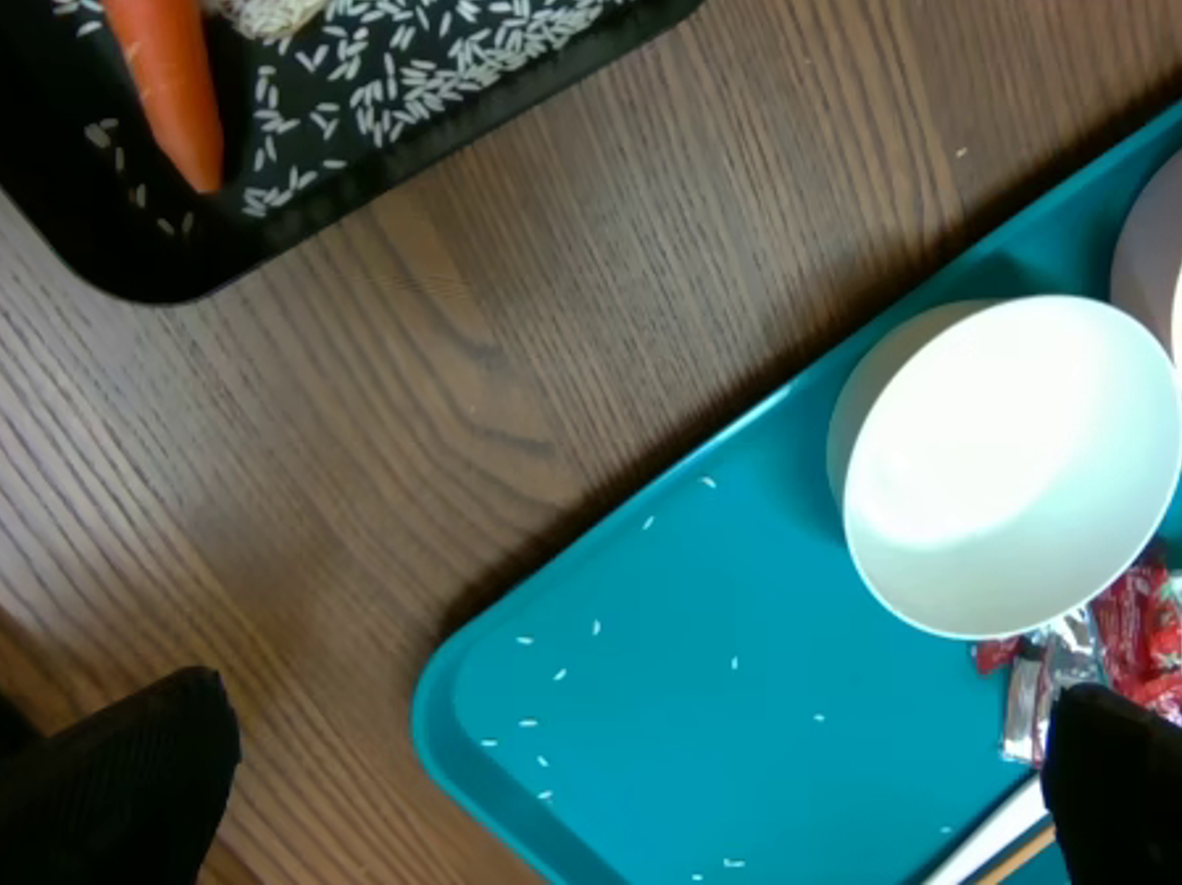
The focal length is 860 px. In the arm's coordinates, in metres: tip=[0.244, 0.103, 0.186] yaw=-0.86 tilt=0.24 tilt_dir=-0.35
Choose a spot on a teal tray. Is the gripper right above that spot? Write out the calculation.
Teal tray: pixel (688, 686)
Going straight down, the gripper lands at: (515, 318)
Gap right in the image ≈ 0.060 m
Gap up in the image ≈ -0.147 m
Image right, in the arm's axes = (cos(yaw), sin(yaw)) = (cos(-0.86), sin(-0.86)) = (0.652, -0.758)
Image up, in the arm's axes = (-sin(yaw), cos(yaw)) = (0.758, 0.652)
Move = gap right × image right + gap up × image up = 0.060 × (0.652, -0.758) + (-0.147) × (0.758, 0.652) = (-0.072, -0.141) m
New position = tip + move = (0.244, 0.103) + (-0.072, -0.141) = (0.172, -0.038) m
Length of the move = √((-0.072)² + (-0.141)²) = 0.158 m
Lined up (within 0.02 m)? 0.158 ≥ 0.02, so no
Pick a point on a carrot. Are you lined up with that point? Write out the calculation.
Carrot: pixel (132, 11)
Going straight down, the gripper lands at: (515, 318)
Gap right in the image ≈ -0.090 m
Gap up in the image ≈ 0.085 m
Image right, in the arm's axes = (cos(yaw), sin(yaw)) = (cos(-0.86), sin(-0.86)) = (0.652, -0.758)
Image up, in the arm's axes = (-sin(yaw), cos(yaw)) = (0.758, 0.652)
Move = gap right × image right + gap up × image up = -0.090 × (0.652, -0.758) + 0.085 × (0.758, 0.652) = (0.006, 0.124) m
New position = tip + move = (0.244, 0.103) + (0.006, 0.124) = (0.250, 0.227) m
Length of the move = √(0.006² + 0.124²) = 0.124 m
Lined up (within 0.02 m)? 0.124 ≥ 0.02, so no
